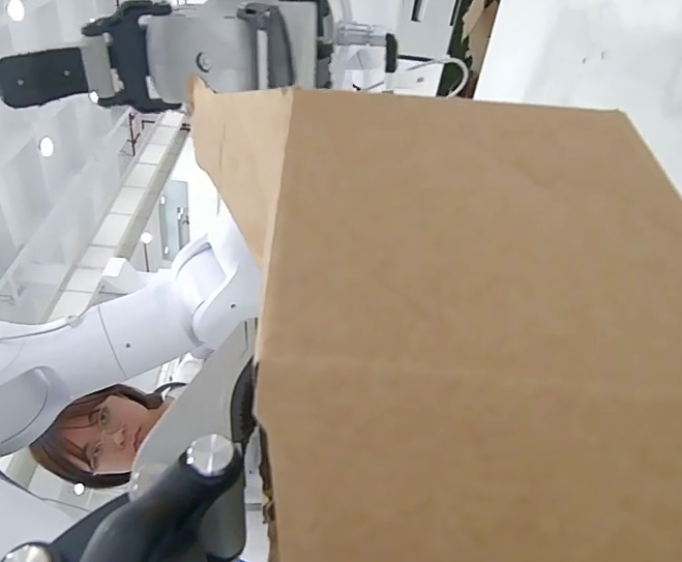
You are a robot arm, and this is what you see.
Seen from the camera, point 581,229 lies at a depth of 93 mm.
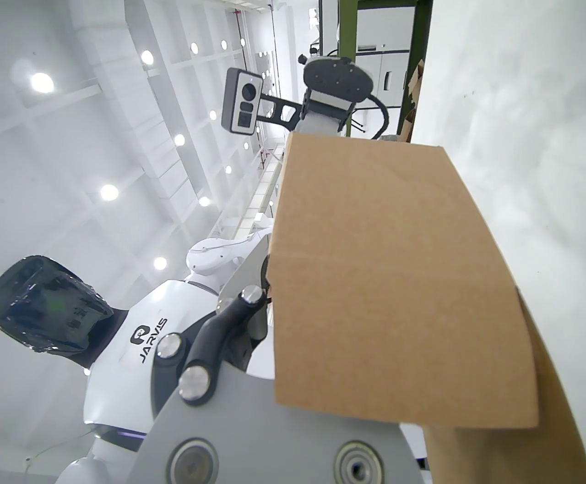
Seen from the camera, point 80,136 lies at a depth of 3050 mm.
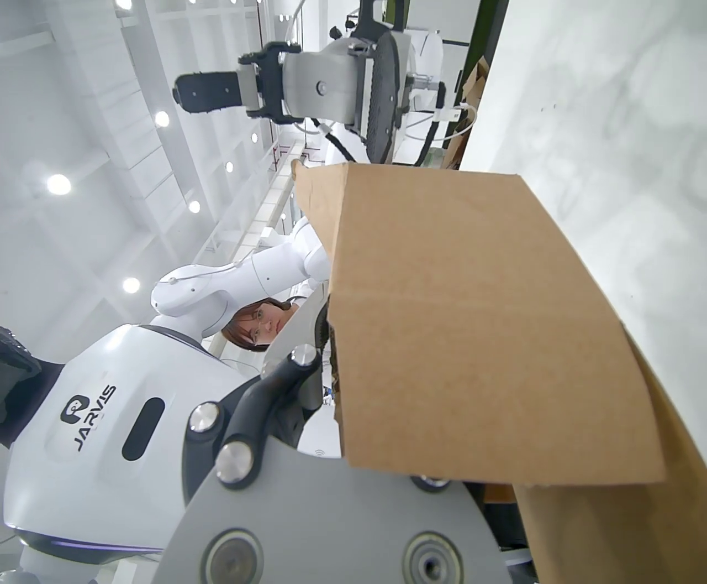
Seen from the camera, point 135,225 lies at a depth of 3747 mm.
